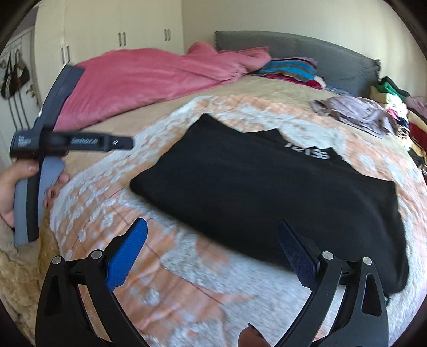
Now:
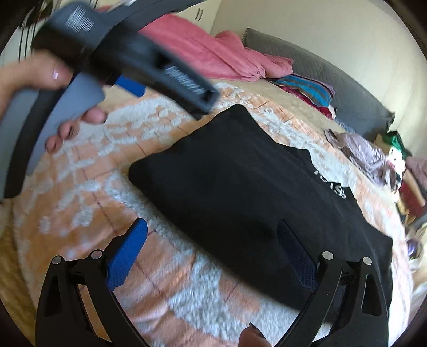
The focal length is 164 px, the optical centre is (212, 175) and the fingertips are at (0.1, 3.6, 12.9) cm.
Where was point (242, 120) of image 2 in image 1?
[211, 125]
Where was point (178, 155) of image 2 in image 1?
[162, 168]
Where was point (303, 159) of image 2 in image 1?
[272, 138]
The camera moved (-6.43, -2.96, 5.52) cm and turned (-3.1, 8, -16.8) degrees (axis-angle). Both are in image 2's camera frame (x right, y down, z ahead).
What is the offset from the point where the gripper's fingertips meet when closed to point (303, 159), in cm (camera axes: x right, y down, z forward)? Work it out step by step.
In image 1: (272, 138)
Lens distortion: too large to triangulate
Depth by eye ≈ 25.4 cm
Right of the camera ≈ 15.9 cm
Down from the camera ≈ -2.8 cm
Offset = (right, down, depth) - fingertips = (15.9, -2.8, 25.4) - (0.1, 3.6, 12.9) = (15.8, -6.4, 12.5) cm
Between the fingers? no
